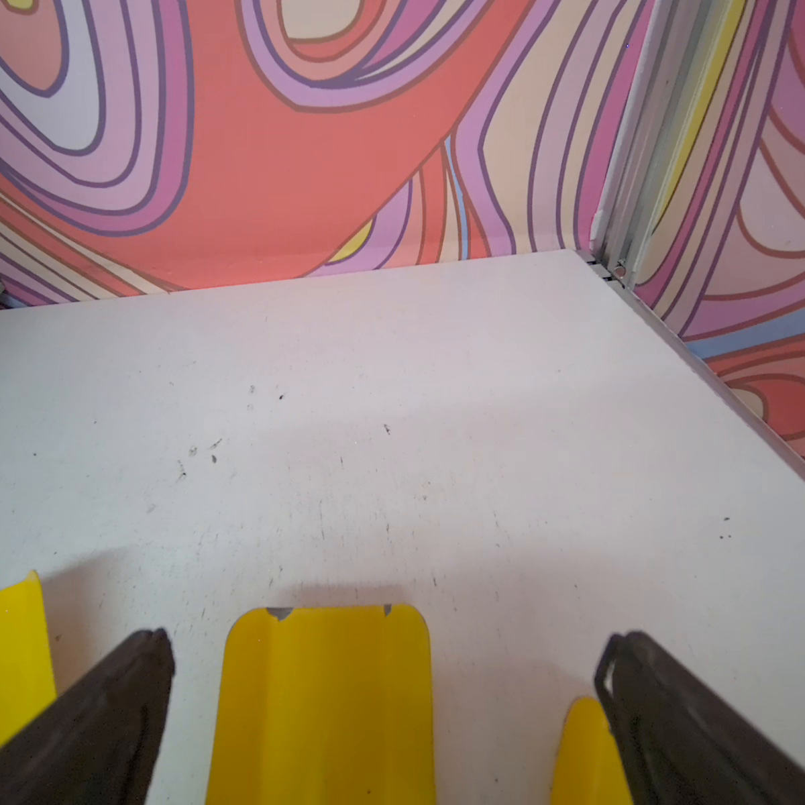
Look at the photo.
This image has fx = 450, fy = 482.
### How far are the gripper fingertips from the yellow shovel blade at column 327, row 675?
7.6cm

